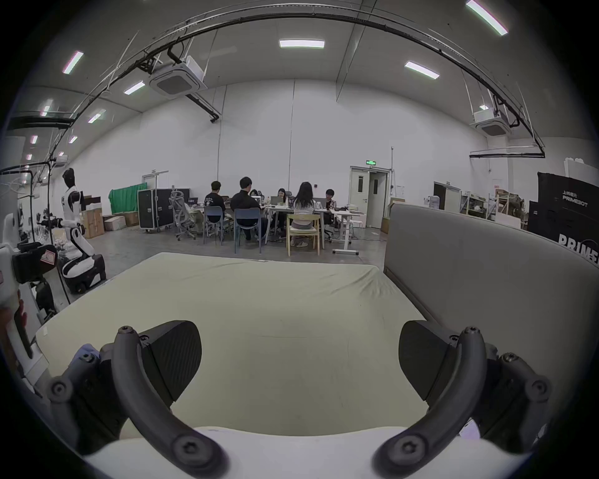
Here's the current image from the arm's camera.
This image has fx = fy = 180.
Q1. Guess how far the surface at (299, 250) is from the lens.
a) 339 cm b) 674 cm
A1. a

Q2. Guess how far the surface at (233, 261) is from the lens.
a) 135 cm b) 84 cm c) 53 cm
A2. a

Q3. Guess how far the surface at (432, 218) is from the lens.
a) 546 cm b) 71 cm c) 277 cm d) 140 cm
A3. b

